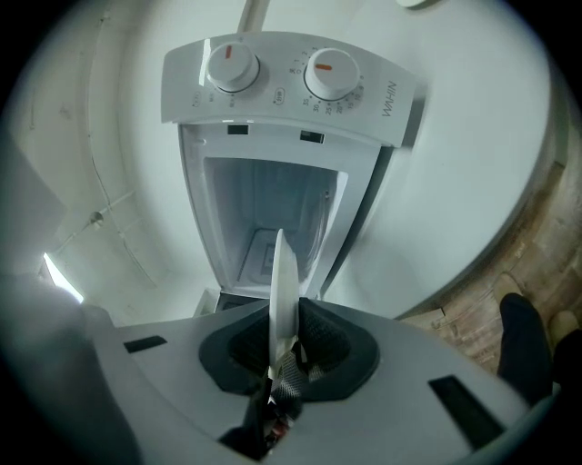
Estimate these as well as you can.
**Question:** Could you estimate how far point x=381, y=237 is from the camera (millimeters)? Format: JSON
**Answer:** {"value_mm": 152}

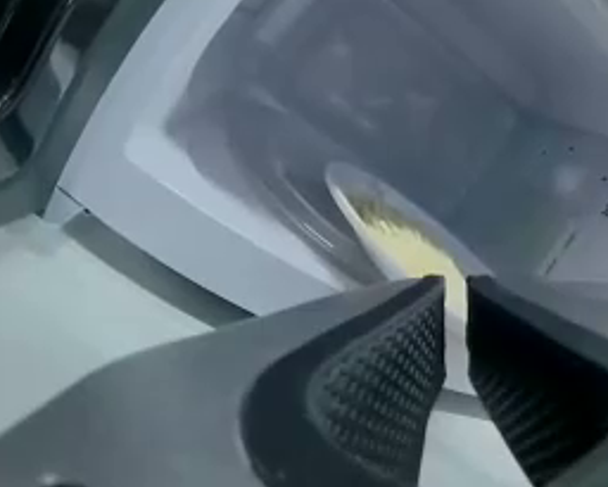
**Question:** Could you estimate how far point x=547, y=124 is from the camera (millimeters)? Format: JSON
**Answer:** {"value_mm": 306}

